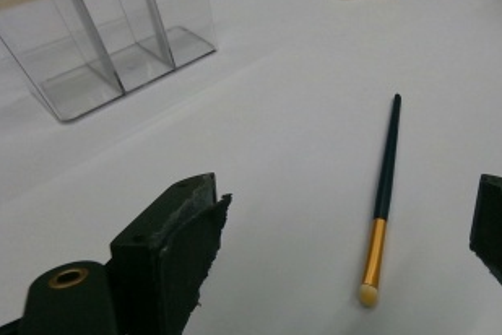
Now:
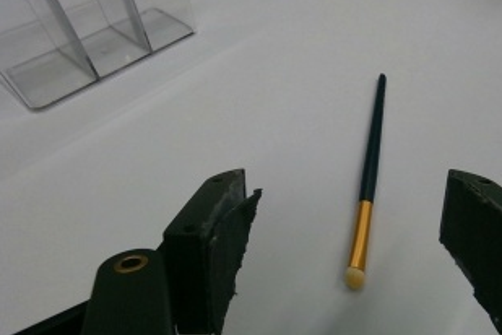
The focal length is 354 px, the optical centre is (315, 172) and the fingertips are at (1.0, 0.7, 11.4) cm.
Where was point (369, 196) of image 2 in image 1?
[383, 214]
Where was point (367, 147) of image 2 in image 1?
[382, 164]
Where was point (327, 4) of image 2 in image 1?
[345, 23]
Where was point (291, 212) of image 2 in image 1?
[302, 226]
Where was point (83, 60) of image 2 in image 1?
[111, 75]
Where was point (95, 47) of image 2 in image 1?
[122, 63]
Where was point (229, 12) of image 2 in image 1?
[250, 30]
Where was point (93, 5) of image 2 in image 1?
[122, 23]
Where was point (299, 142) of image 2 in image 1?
[312, 158]
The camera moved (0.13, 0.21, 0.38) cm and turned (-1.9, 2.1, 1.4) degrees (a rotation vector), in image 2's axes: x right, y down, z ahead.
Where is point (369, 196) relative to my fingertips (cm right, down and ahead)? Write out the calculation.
Same point in image 1: (383, 214)
Lens distortion: small
Without the rotation = (383, 214) rotated by (1.9, -2.1, -1.4) degrees = (370, 200)
Parallax in y = 200 - 196 = 4 px, too small to triangulate
Estimated depth: about 17.9 cm
Right of the camera = (x - centre x) * depth / focal length = (369 - 315) * 17.9 / 354 = 2.7 cm
Down from the camera = (y - centre y) * depth / focal length = (196 - 172) * 17.9 / 354 = 1.2 cm
From the fingertips = (right, down, depth) - fingertips = (2.7, 1.2, 17.9) - (1.0, 0.7, 11.4) = (1.7, 0.5, 6.5) cm
Between the fingers? no
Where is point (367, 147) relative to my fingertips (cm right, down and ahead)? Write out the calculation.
Same point in image 1: (382, 164)
Lens distortion: small
Without the rotation = (382, 164) rotated by (1.9, -2.1, -1.4) degrees = (368, 151)
Parallax in y = 151 - 147 = 4 px, too small to triangulate
Estimated depth: about 20.5 cm
Right of the camera = (x - centre x) * depth / focal length = (367 - 315) * 20.5 / 354 = 3.0 cm
Down from the camera = (y - centre y) * depth / focal length = (147 - 172) * 20.5 / 354 = -1.4 cm
From the fingertips = (right, down, depth) - fingertips = (3.0, -1.4, 20.5) - (1.0, 0.7, 11.4) = (2.0, -2.1, 9.1) cm
Between the fingers? no
